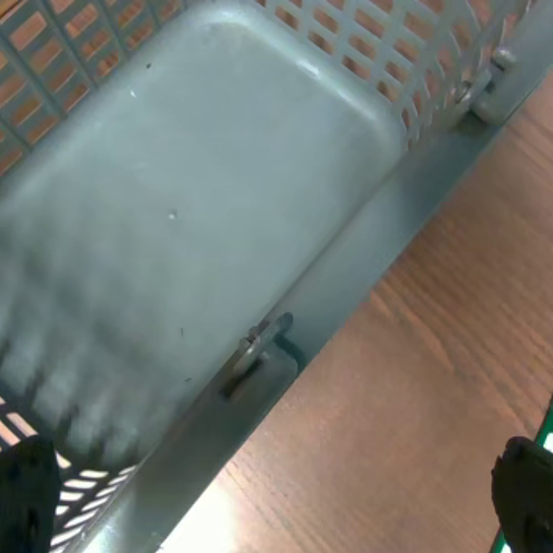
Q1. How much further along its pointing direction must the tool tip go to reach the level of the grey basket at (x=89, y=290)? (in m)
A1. Roughly 0.287 m.

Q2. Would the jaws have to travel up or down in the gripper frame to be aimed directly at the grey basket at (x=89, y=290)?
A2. Go down.

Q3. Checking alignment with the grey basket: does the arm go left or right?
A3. Looks like left.

